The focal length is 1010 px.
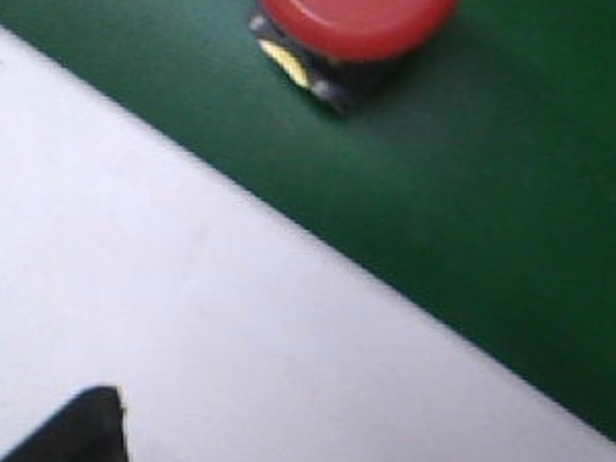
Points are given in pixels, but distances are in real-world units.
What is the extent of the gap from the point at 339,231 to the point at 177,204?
0.273ft

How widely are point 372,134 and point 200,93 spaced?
0.043m

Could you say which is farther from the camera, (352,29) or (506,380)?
(506,380)

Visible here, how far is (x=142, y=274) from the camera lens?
0.315 metres

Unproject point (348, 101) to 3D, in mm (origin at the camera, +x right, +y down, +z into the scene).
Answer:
(10, -32, 245)

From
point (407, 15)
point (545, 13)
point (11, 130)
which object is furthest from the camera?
point (11, 130)

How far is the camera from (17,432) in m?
0.316

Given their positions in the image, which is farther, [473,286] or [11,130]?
[11,130]

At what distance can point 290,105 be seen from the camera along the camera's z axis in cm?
24.6

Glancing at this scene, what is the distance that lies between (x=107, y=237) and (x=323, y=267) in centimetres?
6.6

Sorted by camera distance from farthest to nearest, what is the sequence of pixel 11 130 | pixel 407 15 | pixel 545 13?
1. pixel 11 130
2. pixel 545 13
3. pixel 407 15

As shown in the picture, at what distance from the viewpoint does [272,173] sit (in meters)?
0.247

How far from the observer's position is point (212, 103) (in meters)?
0.247

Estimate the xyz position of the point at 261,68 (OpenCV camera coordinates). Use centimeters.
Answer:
(-1.1, -3.9, 24.6)

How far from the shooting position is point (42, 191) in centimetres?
31.4

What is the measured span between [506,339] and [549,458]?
3.38 inches

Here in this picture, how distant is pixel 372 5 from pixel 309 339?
0.144 metres

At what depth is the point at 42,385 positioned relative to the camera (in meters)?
0.316

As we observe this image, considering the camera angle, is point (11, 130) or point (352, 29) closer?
point (352, 29)

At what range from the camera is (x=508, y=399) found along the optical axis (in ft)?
1.033

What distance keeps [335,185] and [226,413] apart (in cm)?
10.1

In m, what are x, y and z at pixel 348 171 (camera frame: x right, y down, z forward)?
(0.010, -0.015, 0.246)

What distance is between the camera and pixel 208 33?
0.809 feet
